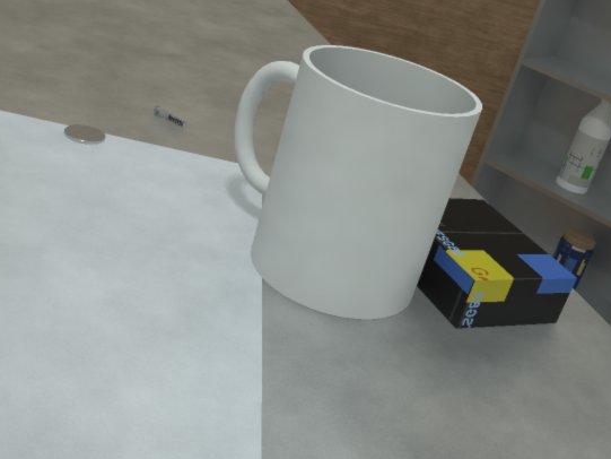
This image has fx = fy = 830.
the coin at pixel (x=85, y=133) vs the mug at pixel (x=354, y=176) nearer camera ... the mug
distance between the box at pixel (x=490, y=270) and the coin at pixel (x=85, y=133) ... 253 mm
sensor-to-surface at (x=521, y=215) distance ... 1988 mm
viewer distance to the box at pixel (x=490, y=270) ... 415 mm
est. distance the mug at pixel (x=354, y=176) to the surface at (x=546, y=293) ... 135 mm
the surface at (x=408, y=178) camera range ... 367 mm
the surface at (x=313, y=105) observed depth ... 368 mm
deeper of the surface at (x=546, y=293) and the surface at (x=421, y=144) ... the surface at (x=546, y=293)
